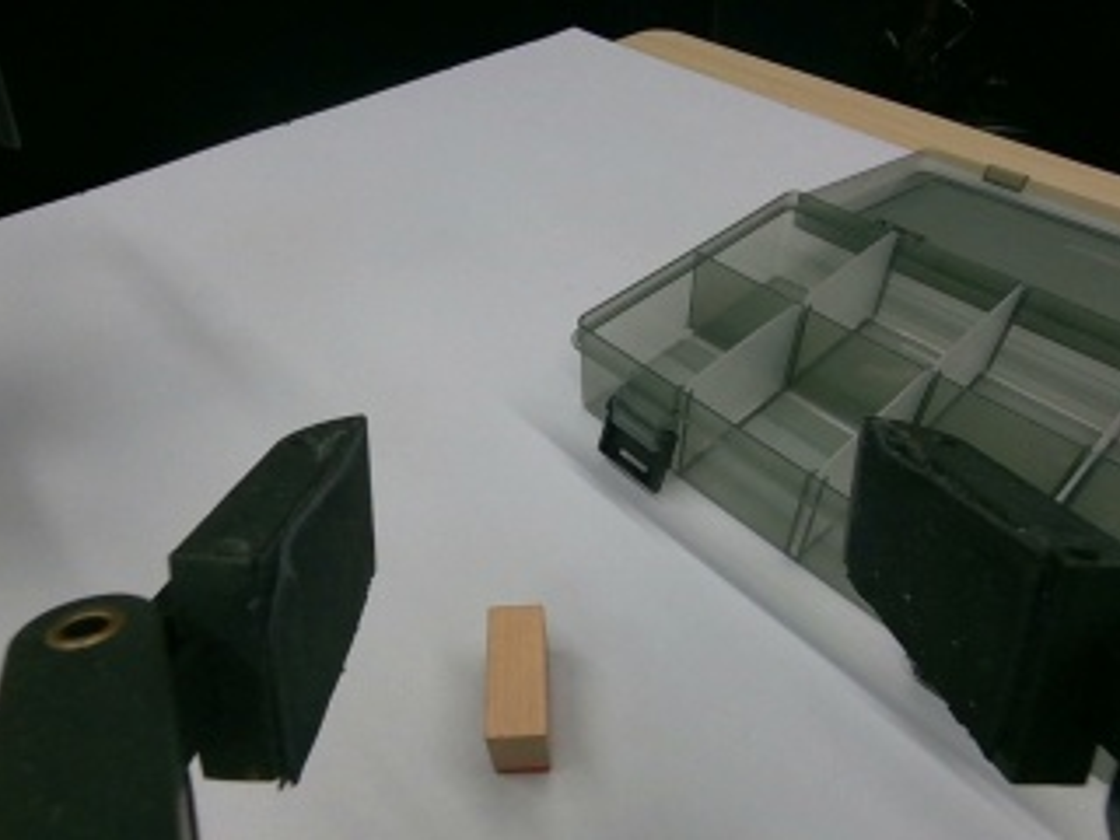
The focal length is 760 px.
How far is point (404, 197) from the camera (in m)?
0.41
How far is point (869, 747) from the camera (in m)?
0.20
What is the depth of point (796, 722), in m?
0.20
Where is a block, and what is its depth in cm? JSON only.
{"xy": [516, 687], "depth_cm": 18.6}
